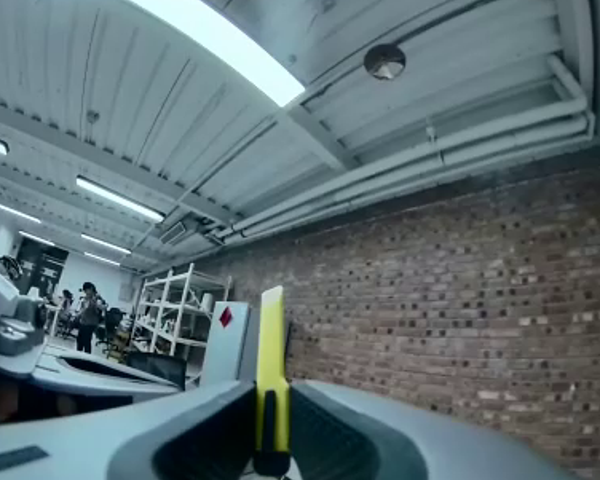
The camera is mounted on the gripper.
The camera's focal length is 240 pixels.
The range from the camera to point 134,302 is 14 ft.
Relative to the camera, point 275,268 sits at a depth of 9 ft.
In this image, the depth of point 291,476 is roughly 5 ft.
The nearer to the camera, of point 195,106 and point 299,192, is point 195,106.
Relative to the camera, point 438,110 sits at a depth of 5 ft.
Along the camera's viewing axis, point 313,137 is 6 ft out.
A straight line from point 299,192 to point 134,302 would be 14 ft long.
